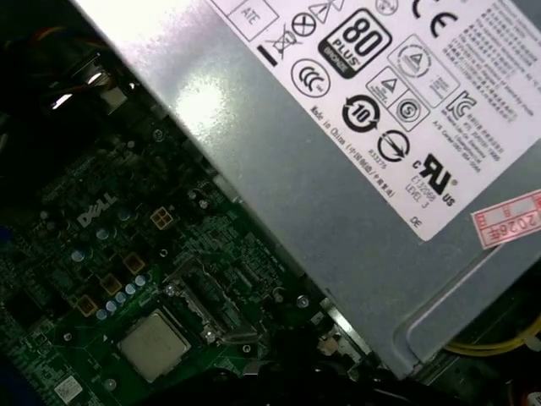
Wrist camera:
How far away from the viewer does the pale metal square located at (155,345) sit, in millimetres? About 193 mm.
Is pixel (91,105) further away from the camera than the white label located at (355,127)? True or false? True.
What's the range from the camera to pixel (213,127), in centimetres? About 6.0 cm.
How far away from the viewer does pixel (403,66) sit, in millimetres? About 61 mm.
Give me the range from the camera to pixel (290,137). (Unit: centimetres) About 6.0 cm.
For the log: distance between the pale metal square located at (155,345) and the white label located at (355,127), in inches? About 7.2 in.
